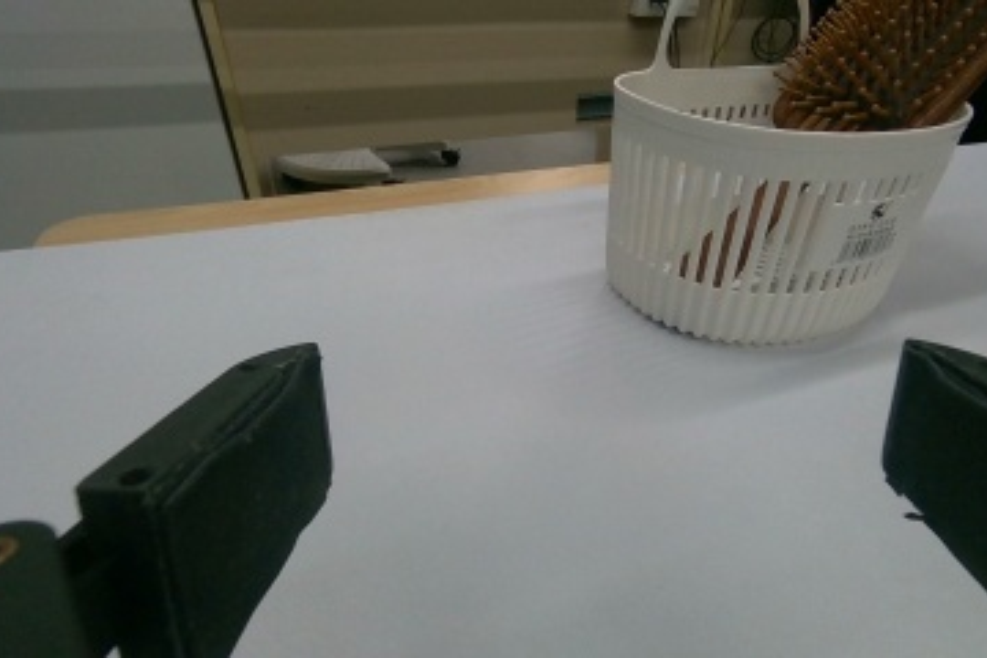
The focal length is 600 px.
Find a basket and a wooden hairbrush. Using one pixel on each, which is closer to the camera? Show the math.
Basket: pixel (766, 215), depth ≈ 23.5 cm
Wooden hairbrush: pixel (895, 58), depth ≈ 26.9 cm
Depths: 23.5 < 26.9
Closer: basket
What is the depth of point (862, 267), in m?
0.259
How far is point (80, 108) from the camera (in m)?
1.098
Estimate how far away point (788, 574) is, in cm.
18.0
